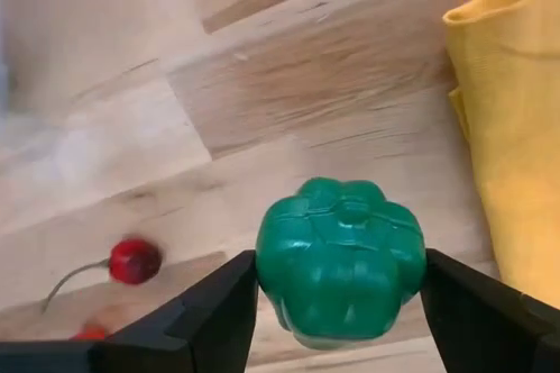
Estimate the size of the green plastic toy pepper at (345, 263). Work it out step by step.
Real size ≈ 4.4 cm
Edges: (256, 263), (425, 263)
Apparent size = 425 - 256 = 169 px
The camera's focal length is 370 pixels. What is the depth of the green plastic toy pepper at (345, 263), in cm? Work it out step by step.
Distance = focal length · real size / apparent size = 370 · 4.4 / 169 = 9.6 cm
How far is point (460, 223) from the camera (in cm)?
15.6
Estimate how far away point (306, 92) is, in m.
0.134
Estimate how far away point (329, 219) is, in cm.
9.5
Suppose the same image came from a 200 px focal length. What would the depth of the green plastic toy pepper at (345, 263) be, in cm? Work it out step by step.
Distance = focal length · real size / apparent size = 200 · 4.4 / 169 = 5.2 cm
